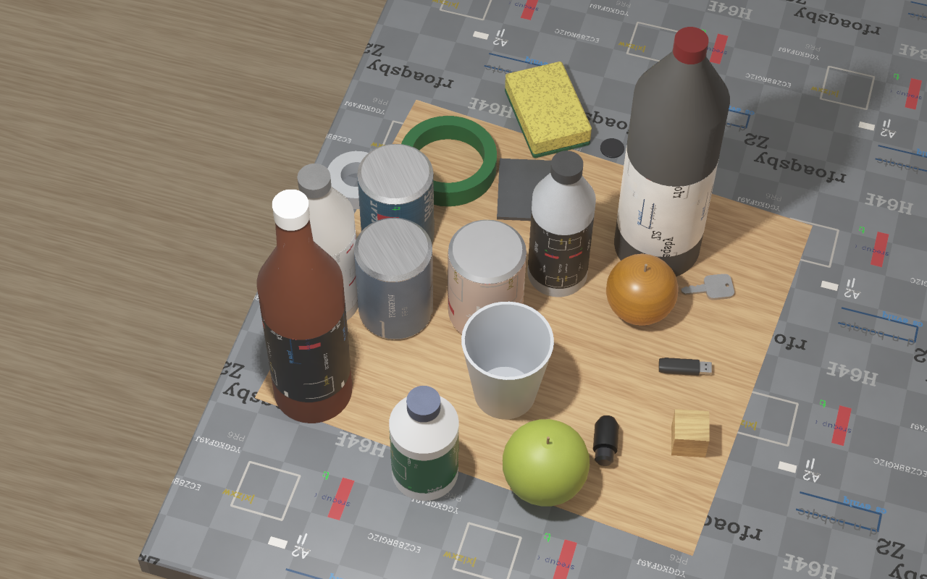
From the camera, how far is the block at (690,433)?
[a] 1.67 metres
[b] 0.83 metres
a
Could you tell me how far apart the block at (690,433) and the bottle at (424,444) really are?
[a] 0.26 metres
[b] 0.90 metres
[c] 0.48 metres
a
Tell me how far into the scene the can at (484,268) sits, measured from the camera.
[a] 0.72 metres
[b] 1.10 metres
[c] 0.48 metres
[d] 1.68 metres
d
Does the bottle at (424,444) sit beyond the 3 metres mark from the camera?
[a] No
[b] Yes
a
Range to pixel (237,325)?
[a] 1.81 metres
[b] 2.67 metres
b
